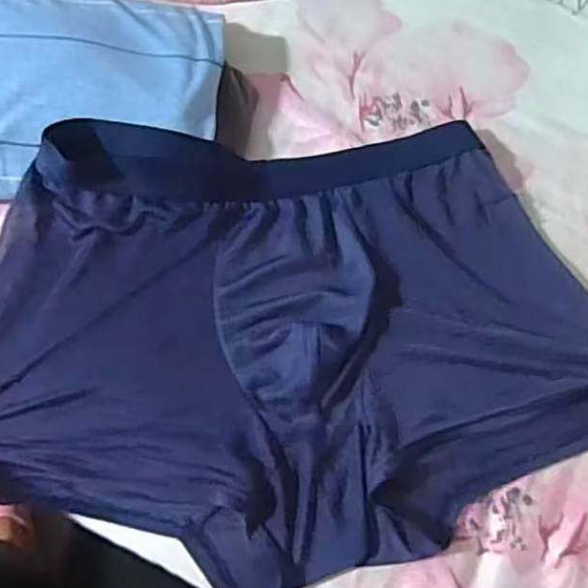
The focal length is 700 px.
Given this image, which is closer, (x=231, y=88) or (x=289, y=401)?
(x=289, y=401)

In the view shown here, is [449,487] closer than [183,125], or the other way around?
[449,487]

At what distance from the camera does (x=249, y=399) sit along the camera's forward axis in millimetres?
424

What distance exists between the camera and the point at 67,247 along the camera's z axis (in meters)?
0.452

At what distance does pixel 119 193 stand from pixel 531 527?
32.8 centimetres

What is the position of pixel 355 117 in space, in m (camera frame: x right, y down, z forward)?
(0.047, -0.136, 0.530)

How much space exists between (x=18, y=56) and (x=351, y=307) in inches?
11.20

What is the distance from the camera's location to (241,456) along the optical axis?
0.408m

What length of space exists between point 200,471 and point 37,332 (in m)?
0.138

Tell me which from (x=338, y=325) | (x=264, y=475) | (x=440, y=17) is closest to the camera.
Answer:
(x=264, y=475)

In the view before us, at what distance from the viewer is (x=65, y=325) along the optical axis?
446 mm

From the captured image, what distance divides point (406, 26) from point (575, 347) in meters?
0.299

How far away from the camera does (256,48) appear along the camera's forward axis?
0.543 meters

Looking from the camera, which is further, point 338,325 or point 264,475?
point 338,325

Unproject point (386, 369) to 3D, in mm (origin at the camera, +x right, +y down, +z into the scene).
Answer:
(58, 47, 444)

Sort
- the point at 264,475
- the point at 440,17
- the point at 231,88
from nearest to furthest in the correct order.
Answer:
the point at 264,475 → the point at 231,88 → the point at 440,17

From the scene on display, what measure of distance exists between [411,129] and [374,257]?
0.125 metres

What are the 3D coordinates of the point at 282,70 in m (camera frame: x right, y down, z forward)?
(-0.009, -0.176, 0.537)

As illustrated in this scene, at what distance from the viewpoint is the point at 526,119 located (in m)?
0.550

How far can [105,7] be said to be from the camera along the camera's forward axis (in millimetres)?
490

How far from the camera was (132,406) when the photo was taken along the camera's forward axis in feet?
1.429

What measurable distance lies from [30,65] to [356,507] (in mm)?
358

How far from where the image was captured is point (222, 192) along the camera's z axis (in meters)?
0.473
